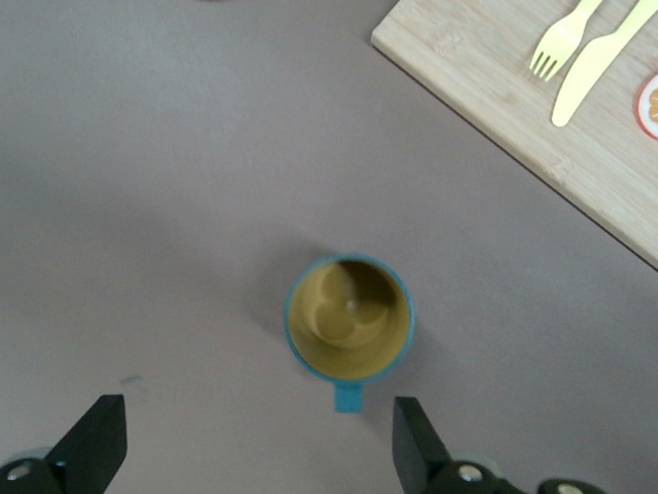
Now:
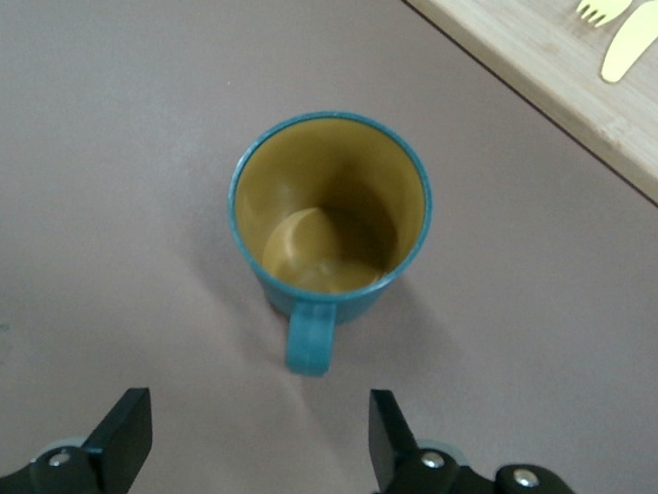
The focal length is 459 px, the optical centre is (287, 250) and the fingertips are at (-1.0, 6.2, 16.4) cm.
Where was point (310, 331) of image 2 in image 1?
[347, 395]
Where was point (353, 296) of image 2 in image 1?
[375, 374]
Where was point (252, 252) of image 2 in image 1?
[296, 334]
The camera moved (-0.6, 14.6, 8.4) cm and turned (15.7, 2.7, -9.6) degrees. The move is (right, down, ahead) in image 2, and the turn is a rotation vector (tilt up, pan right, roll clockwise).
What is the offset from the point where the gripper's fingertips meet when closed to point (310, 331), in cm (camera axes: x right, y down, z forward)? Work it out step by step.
In image 1: (347, 395)
Lens distortion: small
Corrected for the turn = (347, 395) rotated by (-15.7, -2.7, 9.6) degrees = (292, 557)
Disparity in y = 557 - 331 = 226 px
Pixels from centre = 557 - 250 = 307 px
Depth = (focal length * move down - pixels from centre * move ahead) / disparity = (459 * 14.6 - 307 * 8.4) / 226 = (6701.4 - 2578.8) / 226 = 4122.6 / 226 = 18.2 cm
Right of the camera = (x - centre x) * depth / focal length = (310 - 287) * 18.2 / 459 = 0.9 cm
Down from the camera = (y - centre y) * depth / focal length = (331 - 250) * 18.2 / 459 = 3.2 cm
From the fingertips = (right, down, depth) - fingertips = (0.9, 3.2, 18.2) - (-1.0, 6.2, 16.4) = (1.9, -3.0, 1.8) cm
Between the fingers? no
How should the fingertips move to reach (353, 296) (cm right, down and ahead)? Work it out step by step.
In image 1: (375, 374)
Lens distortion: small
Corrected for the turn = (375, 374) rotated by (-15.7, -2.7, 9.6) degrees = (327, 535)
Disparity in y = 535 - 296 = 239 px
Pixels from centre = 535 - 250 = 285 px
Depth = (focal length * move down - pixels from centre * move ahead) / disparity = (459 * 14.6 - 285 * 8.4) / 239 = (6701.4 - 2394) / 239 = 4307.4 / 239 = 18.0 cm
Right of the camera = (x - centre x) * depth / focal length = (353 - 287) * 18.0 / 459 = 2.6 cm
Down from the camera = (y - centre y) * depth / focal length = (296 - 250) * 18.0 / 459 = 1.8 cm
From the fingertips = (right, down, depth) - fingertips = (2.6, 1.8, 18.0) - (-1.0, 6.2, 16.4) = (3.6, -4.4, 1.6) cm
Between the fingers? no
